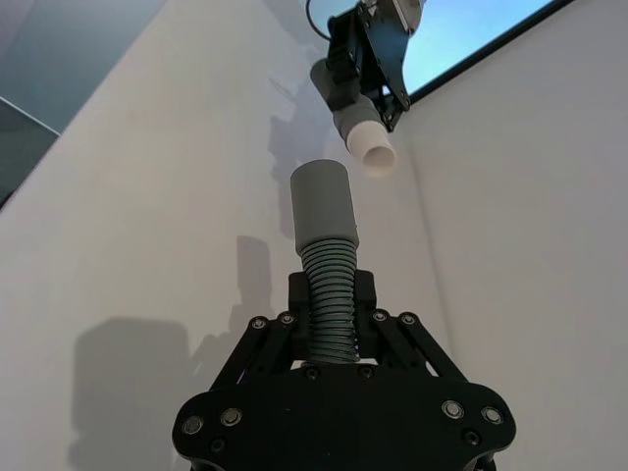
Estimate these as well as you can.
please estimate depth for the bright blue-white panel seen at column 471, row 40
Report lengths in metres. Around 0.802 m.
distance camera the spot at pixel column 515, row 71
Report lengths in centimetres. Around 70.3 cm.
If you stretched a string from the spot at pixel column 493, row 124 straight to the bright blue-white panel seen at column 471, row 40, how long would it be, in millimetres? Around 251 mm.
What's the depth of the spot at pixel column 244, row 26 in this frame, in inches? Around 17.9 in.
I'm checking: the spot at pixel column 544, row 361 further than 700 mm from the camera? Nope.
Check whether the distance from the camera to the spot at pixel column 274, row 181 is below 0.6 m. Yep.
